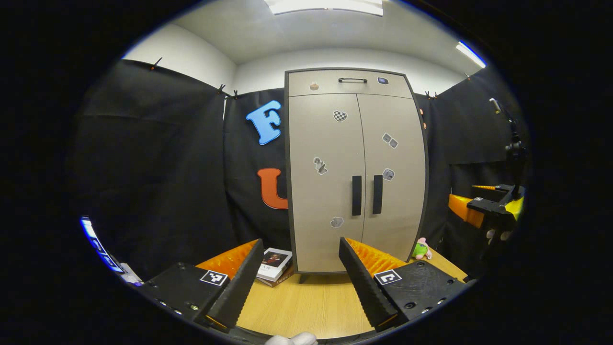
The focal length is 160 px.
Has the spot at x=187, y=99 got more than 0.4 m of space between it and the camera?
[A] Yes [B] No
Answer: A
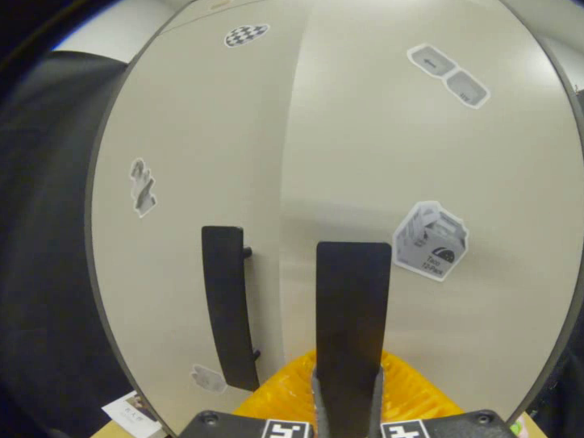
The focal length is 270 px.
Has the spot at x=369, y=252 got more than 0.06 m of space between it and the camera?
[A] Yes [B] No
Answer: A
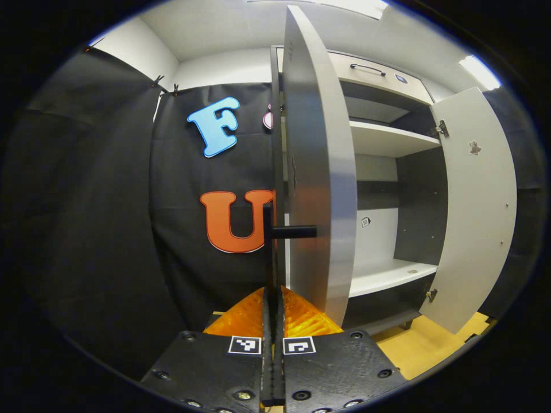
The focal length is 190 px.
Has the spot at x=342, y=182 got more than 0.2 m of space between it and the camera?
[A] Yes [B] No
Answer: B
